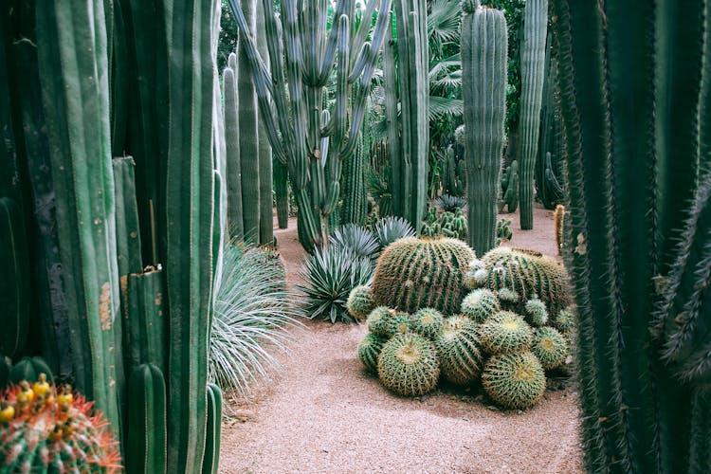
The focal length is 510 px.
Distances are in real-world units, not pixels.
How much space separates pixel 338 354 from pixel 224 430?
4.99ft

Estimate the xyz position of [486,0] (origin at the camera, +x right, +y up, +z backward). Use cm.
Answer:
(194, 349, -749)

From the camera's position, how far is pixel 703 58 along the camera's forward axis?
150 cm

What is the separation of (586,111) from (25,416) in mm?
1732

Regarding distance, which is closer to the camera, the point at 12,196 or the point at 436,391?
the point at 12,196

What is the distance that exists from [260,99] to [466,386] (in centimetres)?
444

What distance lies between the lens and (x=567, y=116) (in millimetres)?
1717

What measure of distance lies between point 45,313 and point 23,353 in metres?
0.14

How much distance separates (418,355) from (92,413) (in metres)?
2.62

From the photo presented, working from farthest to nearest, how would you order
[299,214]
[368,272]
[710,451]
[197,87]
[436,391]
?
[299,214] > [368,272] > [436,391] > [197,87] > [710,451]

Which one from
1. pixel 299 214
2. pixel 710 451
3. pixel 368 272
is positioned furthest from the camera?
pixel 299 214

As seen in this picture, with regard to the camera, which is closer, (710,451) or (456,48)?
(710,451)

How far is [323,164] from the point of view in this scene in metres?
6.91

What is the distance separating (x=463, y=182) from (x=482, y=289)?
980 cm

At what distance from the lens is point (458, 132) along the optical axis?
12.5 meters

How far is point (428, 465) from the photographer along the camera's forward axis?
9.44ft

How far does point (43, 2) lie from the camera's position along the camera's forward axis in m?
1.48

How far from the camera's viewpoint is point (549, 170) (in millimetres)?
12609

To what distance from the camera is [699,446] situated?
4.58 ft

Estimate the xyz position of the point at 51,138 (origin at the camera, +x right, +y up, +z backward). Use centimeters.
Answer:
(-92, 30, -153)

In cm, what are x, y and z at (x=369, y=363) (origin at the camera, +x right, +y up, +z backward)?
(11, -103, -414)

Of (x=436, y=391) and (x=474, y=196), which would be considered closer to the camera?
(x=436, y=391)

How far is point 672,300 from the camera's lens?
1400mm
